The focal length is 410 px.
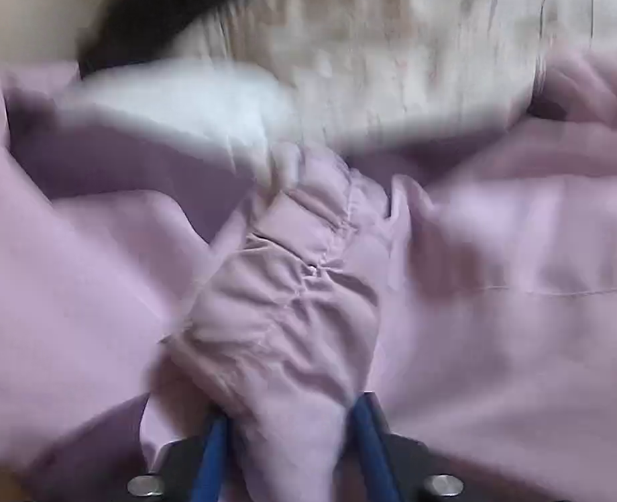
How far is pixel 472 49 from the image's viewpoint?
11.91 inches

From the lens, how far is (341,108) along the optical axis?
28.7cm

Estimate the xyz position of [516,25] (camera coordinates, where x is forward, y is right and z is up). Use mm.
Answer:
(303, 192, 215)

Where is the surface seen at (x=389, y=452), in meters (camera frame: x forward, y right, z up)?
(0.078, 0.018, -0.042)

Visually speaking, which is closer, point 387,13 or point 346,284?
point 346,284

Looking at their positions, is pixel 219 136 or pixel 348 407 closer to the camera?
pixel 348 407

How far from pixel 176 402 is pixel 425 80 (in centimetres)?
29.2

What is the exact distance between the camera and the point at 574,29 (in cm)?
27.7

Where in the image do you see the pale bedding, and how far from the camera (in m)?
(424, 21), 0.339 m

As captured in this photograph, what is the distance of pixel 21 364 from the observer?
0.09 meters

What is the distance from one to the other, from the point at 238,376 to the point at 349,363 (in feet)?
0.10

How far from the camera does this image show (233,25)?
40.8cm

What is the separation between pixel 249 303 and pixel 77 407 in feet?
0.18

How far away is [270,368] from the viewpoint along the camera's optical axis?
95mm

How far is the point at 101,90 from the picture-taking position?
0.28 metres

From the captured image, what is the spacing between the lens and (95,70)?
386 mm

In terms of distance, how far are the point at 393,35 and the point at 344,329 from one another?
33.0cm

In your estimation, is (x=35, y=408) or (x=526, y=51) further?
(x=526, y=51)
